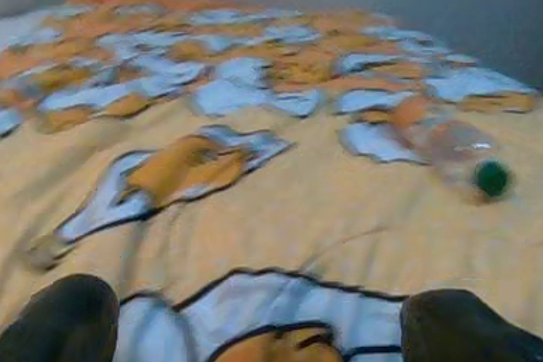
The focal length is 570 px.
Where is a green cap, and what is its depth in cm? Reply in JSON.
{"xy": [492, 177], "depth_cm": 49.1}
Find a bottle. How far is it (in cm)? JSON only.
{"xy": [454, 146], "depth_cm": 54.0}
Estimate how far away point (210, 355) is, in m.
0.403
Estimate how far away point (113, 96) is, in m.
0.726
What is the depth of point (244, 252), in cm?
44.0
